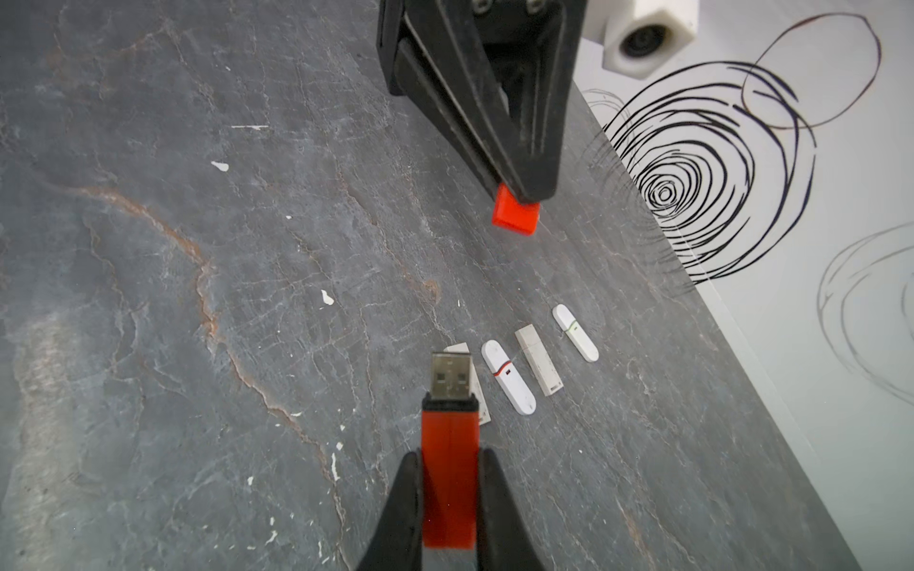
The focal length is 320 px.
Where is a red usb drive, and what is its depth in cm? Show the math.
Position in the image: (449, 403)
Edges: (421, 450), (478, 450)
Span in the image = 478 − 421 = 57 px
Physical span ≈ 1.6 cm
Distance from the camera = focal length × physical span / span in the image = 320 × 1.6 / 57 = 9.0 cm
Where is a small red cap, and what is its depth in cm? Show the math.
Position in the image: (515, 217)
Edges: (495, 202), (538, 217)
Span in the image = √((538 − 495)² + (217 − 202)²) = 46 px
Physical span ≈ 1.8 cm
Distance from the camera = focal length × physical span / span in the image = 320 × 1.8 / 46 = 12.5 cm
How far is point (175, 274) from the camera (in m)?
0.188
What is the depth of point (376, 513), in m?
0.183
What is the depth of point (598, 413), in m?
0.288
